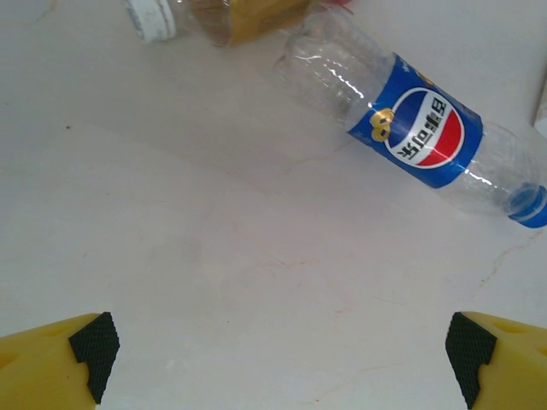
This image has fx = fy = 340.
**Question:** Suppose the image is cut down the middle and the two halves trade places. Would the blue-labelled bottle @ <479, 166> then sit in the right-hand half?
**Answer:** no

**Question:** Treated as a south-up map, would the blue-labelled bottle @ <479, 166> lie to the south of the cap @ <152, 17>?
**Answer:** no

**Question:** If the cap @ <152, 17> were pushed a little toward the left edge of the frame, would it get farther from the centre?
**Answer:** yes

**Question:** If the two objects switched spots, which would shift left in the camera's view, the cap @ <152, 17> or the blue-labelled bottle @ <479, 166>?
**Answer:** the blue-labelled bottle

**Question:** If this photo were flipped upside down, would the blue-labelled bottle @ <479, 166> appear below the cap @ <152, 17>?
**Answer:** no

